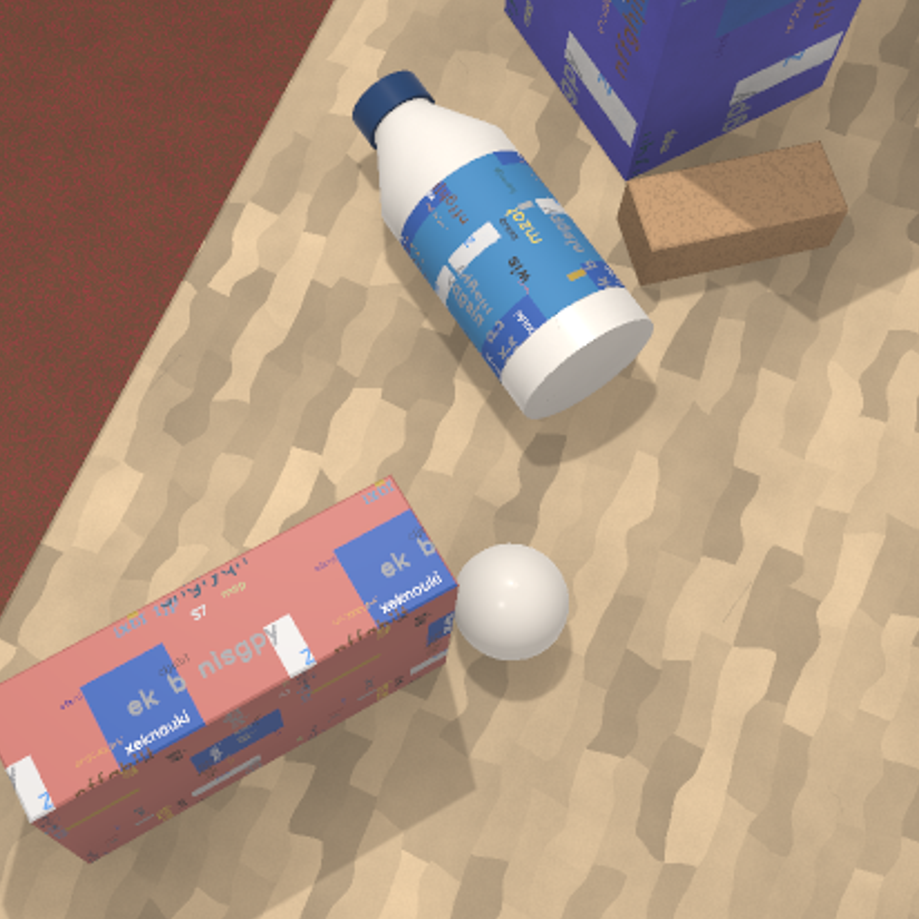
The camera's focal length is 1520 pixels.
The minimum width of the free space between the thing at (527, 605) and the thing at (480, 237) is 0.050 m.
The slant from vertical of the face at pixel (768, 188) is 90 degrees.
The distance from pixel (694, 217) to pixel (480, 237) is 0.089 m.
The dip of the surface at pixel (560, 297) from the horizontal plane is 5 degrees.
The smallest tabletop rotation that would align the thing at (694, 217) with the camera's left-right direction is 14 degrees.
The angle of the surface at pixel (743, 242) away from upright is 1 degree.
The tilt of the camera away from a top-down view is 22 degrees.
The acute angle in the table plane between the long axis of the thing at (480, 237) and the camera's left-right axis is 57 degrees.
